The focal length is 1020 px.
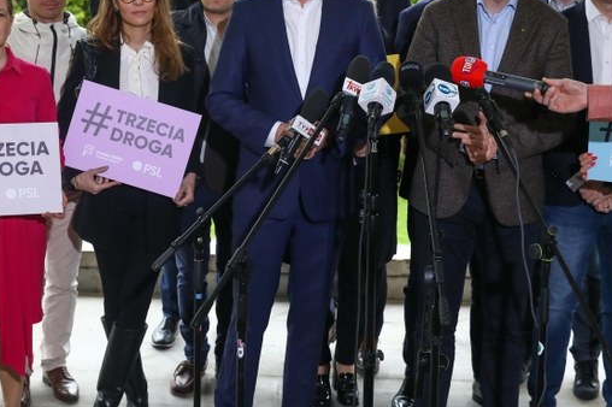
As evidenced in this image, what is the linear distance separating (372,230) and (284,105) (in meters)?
0.96

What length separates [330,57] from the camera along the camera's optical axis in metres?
3.90

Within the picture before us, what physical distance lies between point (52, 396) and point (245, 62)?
1.96 meters

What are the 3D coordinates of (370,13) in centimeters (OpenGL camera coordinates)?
(25, 74, -396)

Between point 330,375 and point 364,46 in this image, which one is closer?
point 364,46

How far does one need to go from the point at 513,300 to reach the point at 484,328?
0.58 feet

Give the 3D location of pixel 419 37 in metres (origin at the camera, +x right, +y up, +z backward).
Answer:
(0.44, 0.64, -3.97)

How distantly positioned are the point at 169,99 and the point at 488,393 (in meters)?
1.75

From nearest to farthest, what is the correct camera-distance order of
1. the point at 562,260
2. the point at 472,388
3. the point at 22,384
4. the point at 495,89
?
the point at 562,260 < the point at 495,89 < the point at 22,384 < the point at 472,388

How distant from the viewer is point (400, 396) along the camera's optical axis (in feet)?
15.8

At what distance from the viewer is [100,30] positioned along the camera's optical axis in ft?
13.3

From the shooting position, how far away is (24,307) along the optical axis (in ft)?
13.2

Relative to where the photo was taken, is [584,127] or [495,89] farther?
[584,127]

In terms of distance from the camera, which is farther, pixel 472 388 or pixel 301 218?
pixel 472 388

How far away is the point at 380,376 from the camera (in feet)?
17.4

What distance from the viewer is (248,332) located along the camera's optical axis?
4.02 meters

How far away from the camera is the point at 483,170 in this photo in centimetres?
393

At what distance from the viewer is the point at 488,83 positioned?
3031mm

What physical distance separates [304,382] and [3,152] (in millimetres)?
1512

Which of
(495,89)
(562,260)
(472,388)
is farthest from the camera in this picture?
(472,388)

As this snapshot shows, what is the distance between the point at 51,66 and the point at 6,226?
1042 mm

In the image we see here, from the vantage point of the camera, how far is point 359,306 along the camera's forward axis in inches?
135

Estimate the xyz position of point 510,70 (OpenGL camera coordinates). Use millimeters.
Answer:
(766, 502, -3867)
